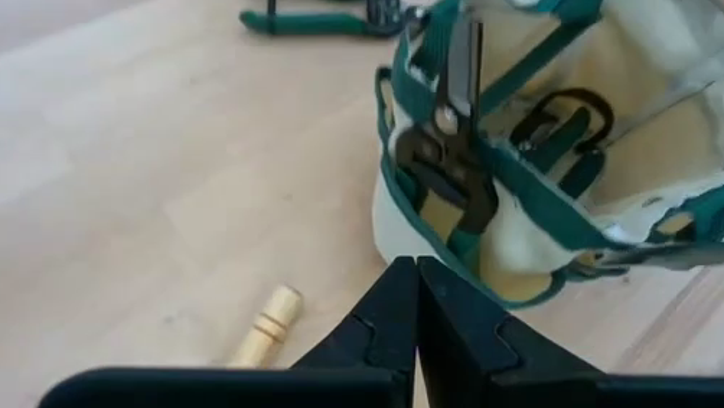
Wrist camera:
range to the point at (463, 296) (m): 0.082
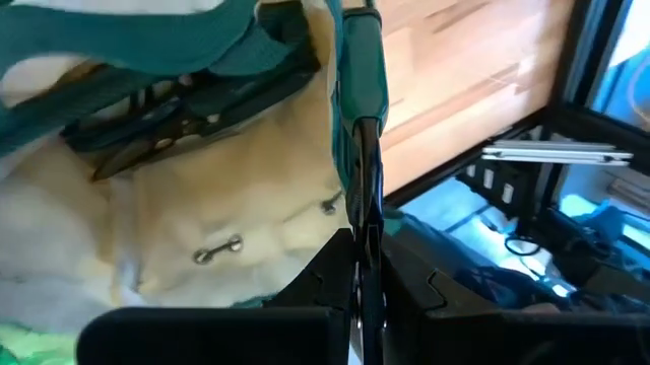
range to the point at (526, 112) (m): 0.432
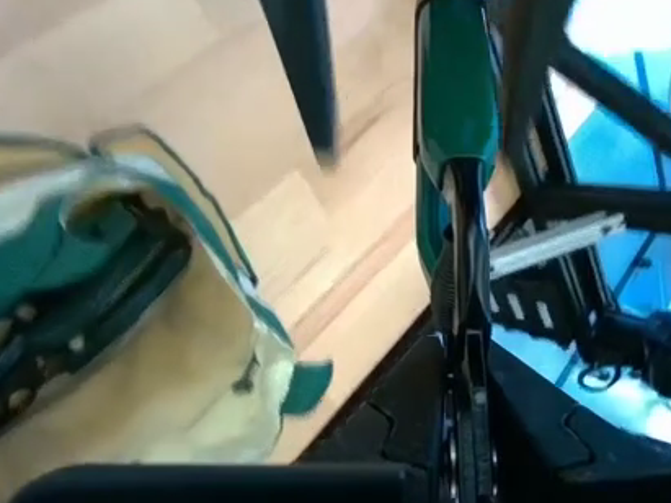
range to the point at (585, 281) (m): 0.622
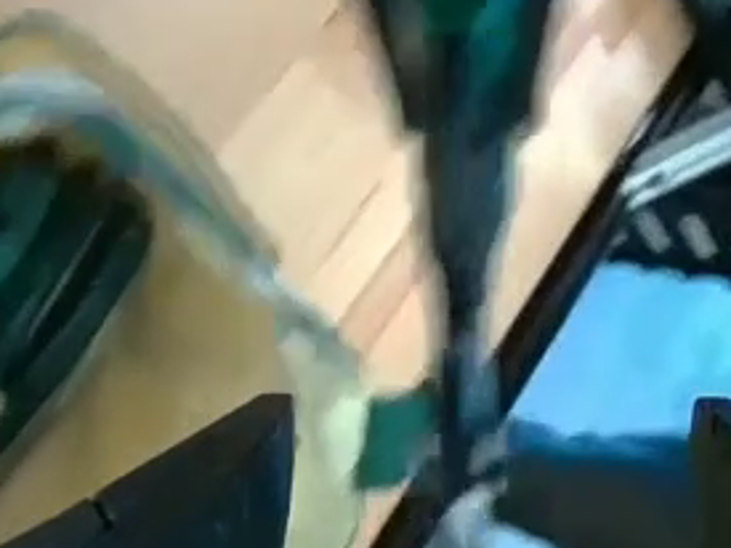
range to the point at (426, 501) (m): 0.438
